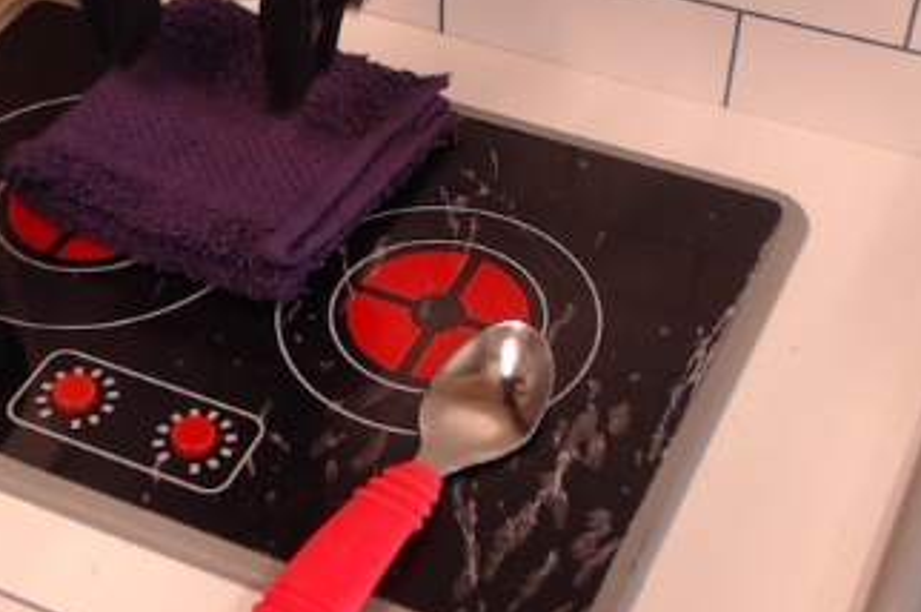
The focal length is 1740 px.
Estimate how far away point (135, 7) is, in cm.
52.8
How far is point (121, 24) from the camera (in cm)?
52.3
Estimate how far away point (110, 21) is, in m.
0.518
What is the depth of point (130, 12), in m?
0.526
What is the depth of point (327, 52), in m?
0.521
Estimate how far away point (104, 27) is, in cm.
52.0
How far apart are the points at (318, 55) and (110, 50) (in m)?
0.064
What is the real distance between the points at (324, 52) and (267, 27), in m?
0.033
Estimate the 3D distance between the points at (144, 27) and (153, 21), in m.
0.005
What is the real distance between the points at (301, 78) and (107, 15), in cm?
6.3
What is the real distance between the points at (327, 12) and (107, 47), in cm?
7.5
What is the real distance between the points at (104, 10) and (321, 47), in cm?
6.5
